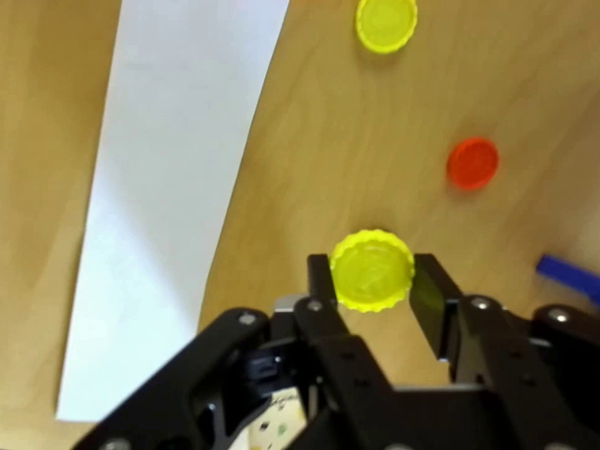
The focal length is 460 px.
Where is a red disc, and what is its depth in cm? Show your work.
Location: (472, 164)
Edges: (457, 185), (489, 140)
Apparent size = √((489 − 457)² + (185 − 140)²) = 55 px
Actual size ≈ 3.1 cm
Depth = focal length × actual size ÷ apparent size = 460 × 3.1 ÷ 55 = 25.9 cm
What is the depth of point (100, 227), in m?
0.250
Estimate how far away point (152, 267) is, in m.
0.268
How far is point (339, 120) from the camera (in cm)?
25.2
